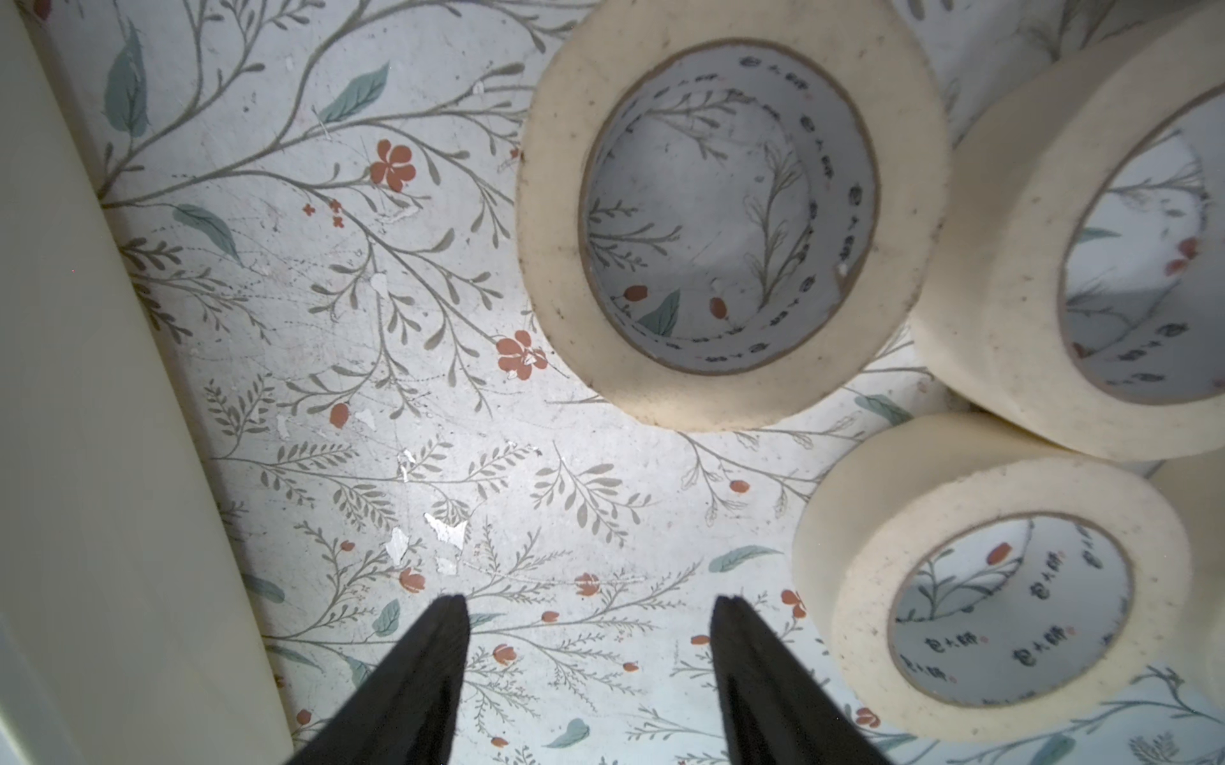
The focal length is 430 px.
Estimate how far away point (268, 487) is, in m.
0.19
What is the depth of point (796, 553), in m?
0.19
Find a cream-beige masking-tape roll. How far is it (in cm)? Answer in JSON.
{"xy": [729, 205], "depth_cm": 15.1}
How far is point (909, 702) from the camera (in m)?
0.17
